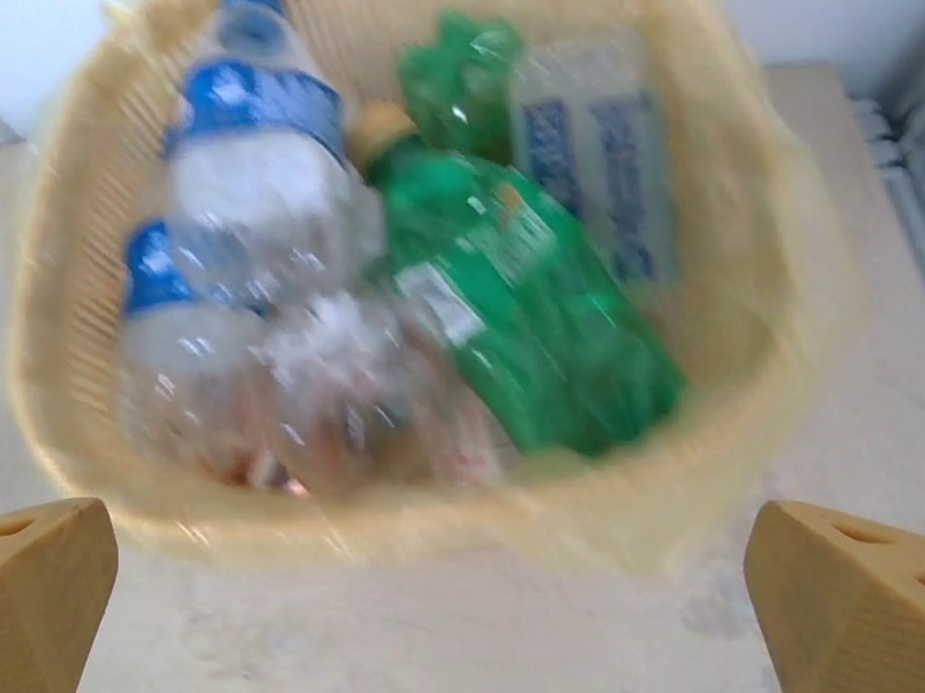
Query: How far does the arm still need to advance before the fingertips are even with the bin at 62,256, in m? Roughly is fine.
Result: 0.14 meters
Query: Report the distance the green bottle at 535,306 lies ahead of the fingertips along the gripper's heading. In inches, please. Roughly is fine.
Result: 5 inches
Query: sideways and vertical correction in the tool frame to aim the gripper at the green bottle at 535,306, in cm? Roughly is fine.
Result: right 4 centimeters, down 3 centimeters
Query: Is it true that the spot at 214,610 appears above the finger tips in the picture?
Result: no
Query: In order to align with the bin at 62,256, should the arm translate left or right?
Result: left
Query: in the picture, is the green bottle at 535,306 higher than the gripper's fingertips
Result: yes
